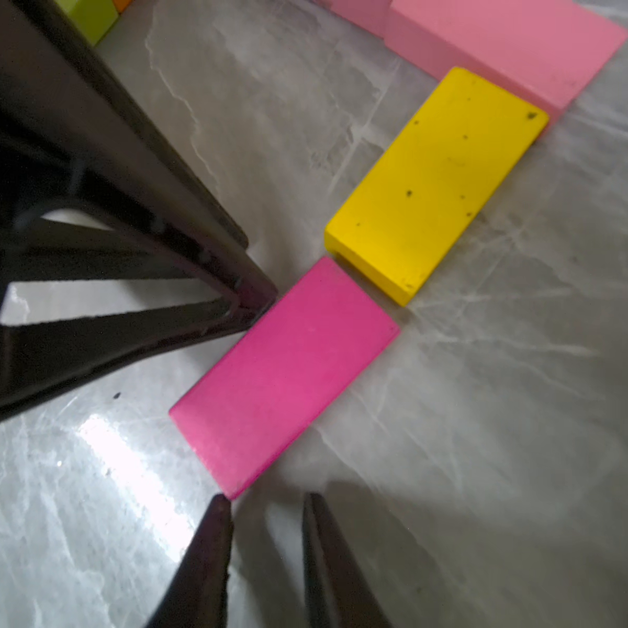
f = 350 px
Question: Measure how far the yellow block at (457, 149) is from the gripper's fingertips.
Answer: Around 106 millimetres to the yellow block at (457, 149).

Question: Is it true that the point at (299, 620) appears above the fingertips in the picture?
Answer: No.

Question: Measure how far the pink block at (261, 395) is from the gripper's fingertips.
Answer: Around 31 millimetres to the pink block at (261, 395).

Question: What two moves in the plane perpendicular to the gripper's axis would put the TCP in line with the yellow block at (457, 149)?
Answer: It's 51 millimetres to the right and 82 millimetres up in the gripper's frame.

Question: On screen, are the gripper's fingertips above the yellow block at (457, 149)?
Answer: No.

